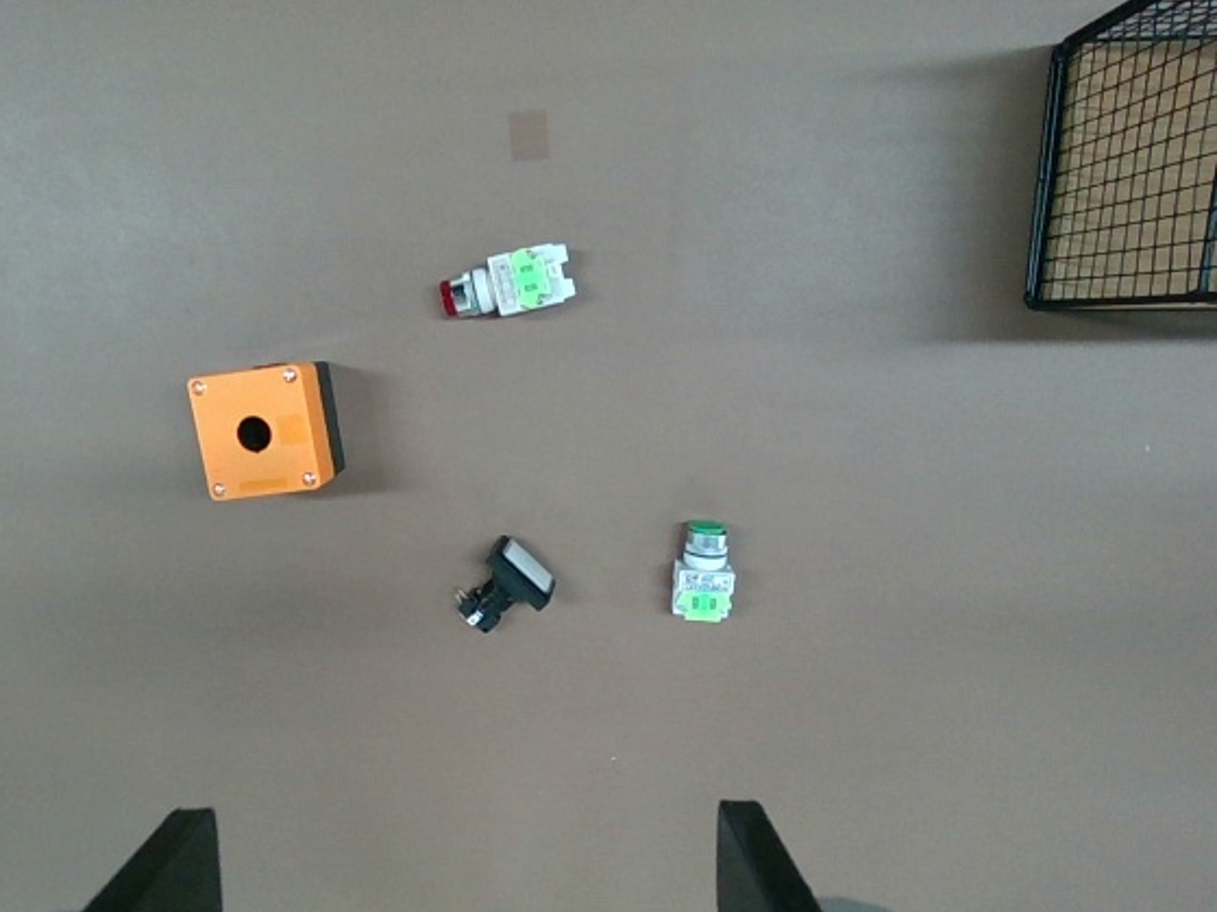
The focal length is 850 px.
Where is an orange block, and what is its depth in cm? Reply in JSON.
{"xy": [266, 421], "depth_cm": 51.2}
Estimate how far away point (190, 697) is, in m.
0.623
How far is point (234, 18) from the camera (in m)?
0.522
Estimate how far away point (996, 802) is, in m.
0.617
